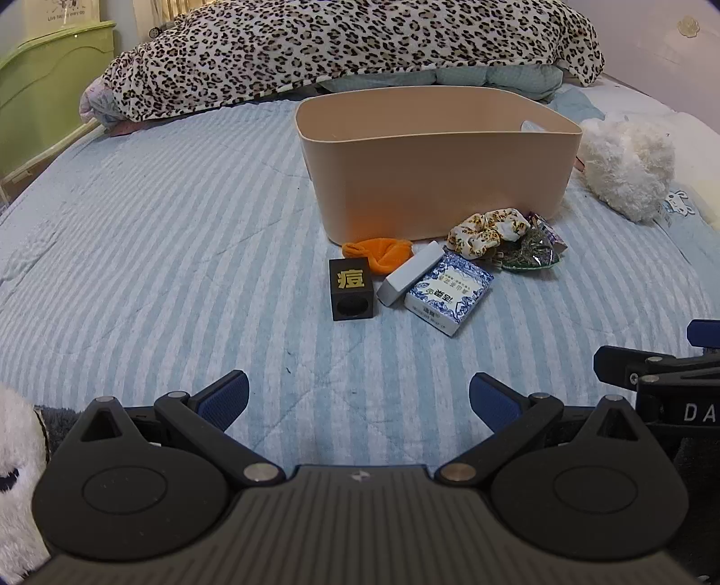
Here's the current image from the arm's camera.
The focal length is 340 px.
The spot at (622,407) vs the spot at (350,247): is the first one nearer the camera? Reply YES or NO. YES
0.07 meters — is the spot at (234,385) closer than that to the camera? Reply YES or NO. NO
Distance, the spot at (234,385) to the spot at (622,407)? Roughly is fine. 0.14 meters
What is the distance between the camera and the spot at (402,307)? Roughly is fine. 0.27 meters
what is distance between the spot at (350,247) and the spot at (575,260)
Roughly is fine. 0.24 meters
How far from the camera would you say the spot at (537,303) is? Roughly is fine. 0.27 meters
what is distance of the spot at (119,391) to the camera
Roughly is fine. 0.22 meters
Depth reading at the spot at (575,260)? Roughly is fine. 0.30 meters
